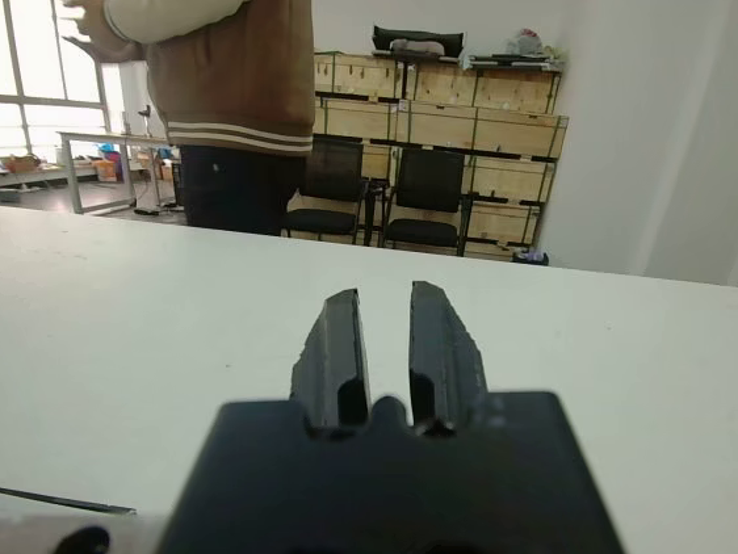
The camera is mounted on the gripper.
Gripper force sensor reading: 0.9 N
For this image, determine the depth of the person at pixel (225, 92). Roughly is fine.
0.8 m
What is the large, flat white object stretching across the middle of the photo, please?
It is a white tabletop.
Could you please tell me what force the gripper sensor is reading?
0.9 N
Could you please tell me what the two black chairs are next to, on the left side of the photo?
A standing person
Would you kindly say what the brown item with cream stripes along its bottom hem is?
A jacket
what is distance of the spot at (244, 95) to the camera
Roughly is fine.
0.8 m
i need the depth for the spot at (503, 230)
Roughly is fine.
2.6 m
